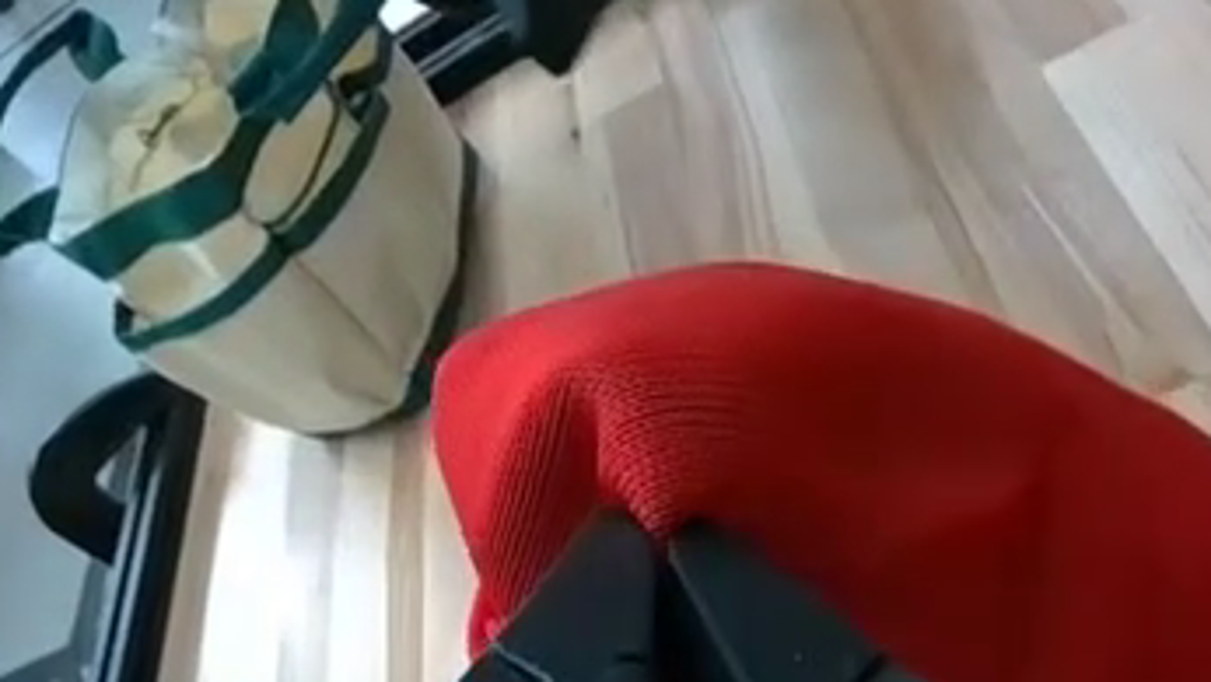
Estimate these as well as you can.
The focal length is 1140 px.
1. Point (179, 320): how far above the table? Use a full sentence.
Measured up from the table, point (179, 320) is at 0.101 m.
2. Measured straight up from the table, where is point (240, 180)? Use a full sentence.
Relative to the table, the height of point (240, 180) is 0.126 m.
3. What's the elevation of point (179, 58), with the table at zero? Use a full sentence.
Measured up from the table, point (179, 58) is at 0.122 m.
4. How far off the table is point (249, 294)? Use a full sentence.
Measured up from the table, point (249, 294) is at 0.095 m.
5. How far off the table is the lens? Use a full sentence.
The lens's height over the table is 0.285 m.
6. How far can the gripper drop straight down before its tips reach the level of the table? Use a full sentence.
To bring its tips level with the table, the hand must descend 0.199 m.
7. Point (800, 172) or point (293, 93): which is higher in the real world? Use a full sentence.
Of point (800, 172) and point (293, 93), point (293, 93) is higher.
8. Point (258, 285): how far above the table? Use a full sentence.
Measured up from the table, point (258, 285) is at 0.096 m.
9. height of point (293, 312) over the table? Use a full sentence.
Relative to the table, the height of point (293, 312) is 0.078 m.
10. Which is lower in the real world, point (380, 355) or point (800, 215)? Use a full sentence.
The one that's lower is point (800, 215).
